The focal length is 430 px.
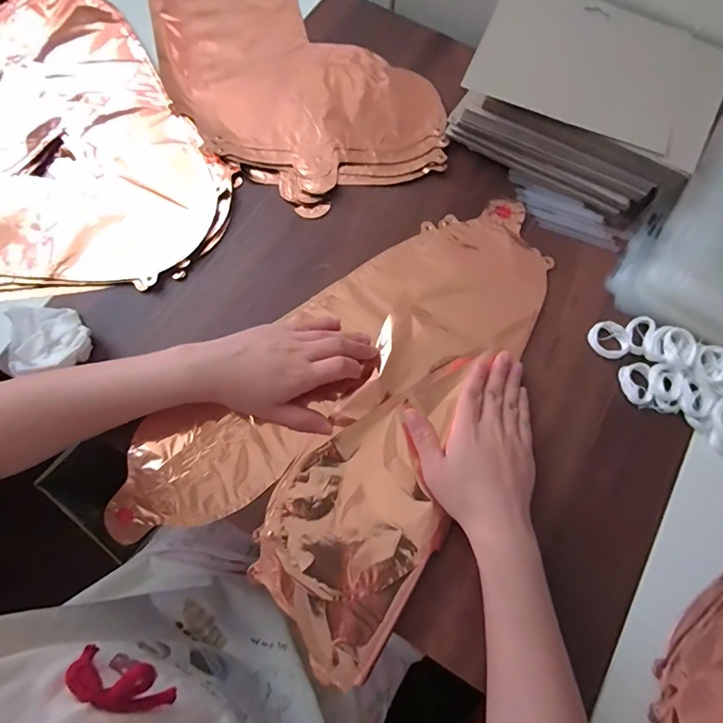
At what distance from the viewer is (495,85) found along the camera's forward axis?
411 millimetres

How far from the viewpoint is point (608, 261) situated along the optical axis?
1.387 feet

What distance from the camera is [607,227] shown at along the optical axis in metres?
0.426

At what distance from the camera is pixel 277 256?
422mm

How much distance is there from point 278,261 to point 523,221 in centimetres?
25.1

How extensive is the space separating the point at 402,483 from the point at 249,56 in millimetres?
505

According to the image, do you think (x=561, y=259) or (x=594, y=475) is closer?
(x=594, y=475)

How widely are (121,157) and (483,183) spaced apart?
0.378 meters

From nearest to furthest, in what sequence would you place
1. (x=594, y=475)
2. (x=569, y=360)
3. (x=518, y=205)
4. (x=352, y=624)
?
(x=352, y=624)
(x=594, y=475)
(x=569, y=360)
(x=518, y=205)

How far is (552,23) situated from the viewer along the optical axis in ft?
1.392

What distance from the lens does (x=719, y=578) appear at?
336 mm

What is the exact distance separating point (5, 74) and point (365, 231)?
0.441 metres

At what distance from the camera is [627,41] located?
0.419m

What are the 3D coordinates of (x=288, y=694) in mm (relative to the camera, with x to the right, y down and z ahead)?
(-67, 304, 391)

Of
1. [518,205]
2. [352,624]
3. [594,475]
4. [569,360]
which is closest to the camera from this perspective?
[352,624]

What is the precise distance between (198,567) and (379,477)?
0.276 m

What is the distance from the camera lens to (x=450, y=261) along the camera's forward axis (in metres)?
0.420

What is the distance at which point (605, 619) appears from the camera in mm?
334

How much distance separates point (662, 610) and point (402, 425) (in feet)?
0.801

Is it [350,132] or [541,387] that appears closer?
[541,387]

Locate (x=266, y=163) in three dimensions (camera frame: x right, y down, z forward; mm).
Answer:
(-99, -207, 449)

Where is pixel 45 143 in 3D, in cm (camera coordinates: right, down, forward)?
(-32.4, -22.4, 43.9)
